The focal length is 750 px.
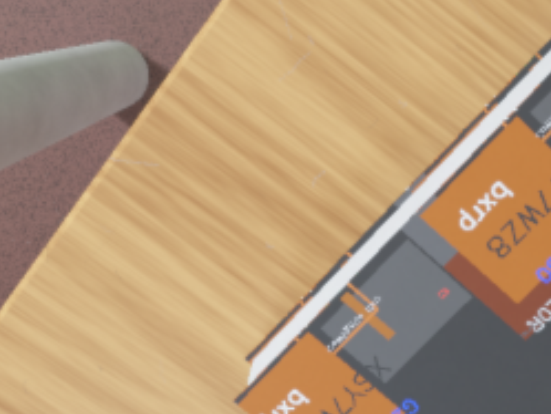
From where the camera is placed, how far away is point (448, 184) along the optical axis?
0.575 feet

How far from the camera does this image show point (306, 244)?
20.7 centimetres

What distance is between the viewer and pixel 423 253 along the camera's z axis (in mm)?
180

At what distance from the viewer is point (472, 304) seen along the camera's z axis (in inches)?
7.19

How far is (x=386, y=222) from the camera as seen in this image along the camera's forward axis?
0.663 ft

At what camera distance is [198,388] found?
8.72 inches

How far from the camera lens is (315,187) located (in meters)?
0.20
